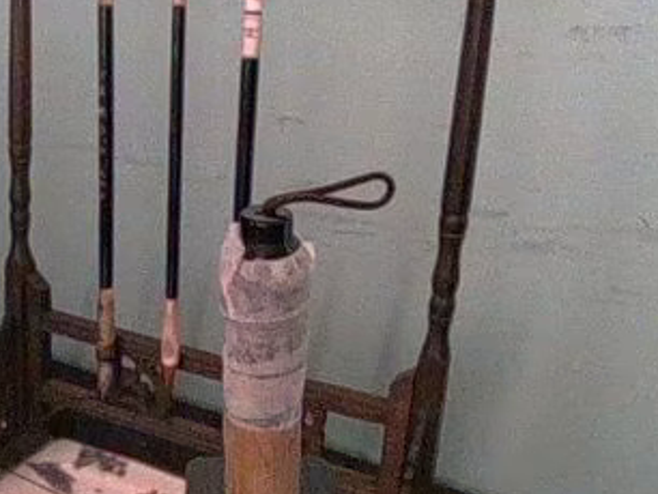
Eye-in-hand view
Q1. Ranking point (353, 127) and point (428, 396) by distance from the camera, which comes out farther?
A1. point (353, 127)

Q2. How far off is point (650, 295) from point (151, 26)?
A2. 13.8 in

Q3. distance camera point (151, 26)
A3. 22.1 in

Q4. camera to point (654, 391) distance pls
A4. 19.6 in

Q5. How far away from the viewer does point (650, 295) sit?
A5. 19.1 in

